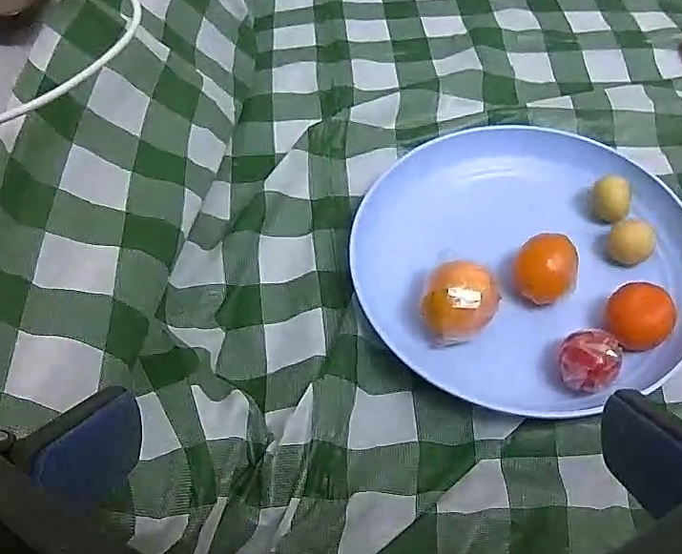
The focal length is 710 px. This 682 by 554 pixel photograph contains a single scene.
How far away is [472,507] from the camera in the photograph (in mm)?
303

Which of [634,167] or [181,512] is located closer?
[181,512]

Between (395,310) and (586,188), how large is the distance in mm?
149

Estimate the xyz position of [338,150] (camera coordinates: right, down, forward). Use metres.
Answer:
(-0.002, -0.080, 0.446)

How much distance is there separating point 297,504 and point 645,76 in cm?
40.6

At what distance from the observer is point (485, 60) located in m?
0.50

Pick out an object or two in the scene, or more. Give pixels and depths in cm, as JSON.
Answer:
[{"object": "wrapped red fruit", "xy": [590, 361], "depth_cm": 32.3}, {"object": "light blue plate", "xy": [474, 178], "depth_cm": 42.4}]

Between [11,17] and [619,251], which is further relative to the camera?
[619,251]

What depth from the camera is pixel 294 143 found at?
0.47 metres

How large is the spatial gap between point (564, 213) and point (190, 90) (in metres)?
0.23

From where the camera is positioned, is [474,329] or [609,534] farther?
[474,329]

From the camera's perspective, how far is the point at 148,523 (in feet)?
0.80

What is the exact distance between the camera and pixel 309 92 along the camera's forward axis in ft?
1.61

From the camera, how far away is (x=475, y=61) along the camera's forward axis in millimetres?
503

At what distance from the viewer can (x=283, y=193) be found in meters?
0.42

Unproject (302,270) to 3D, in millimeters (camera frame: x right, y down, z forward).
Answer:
(-21, -4, 397)

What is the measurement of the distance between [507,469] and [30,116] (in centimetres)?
27.4

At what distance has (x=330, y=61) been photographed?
0.51m
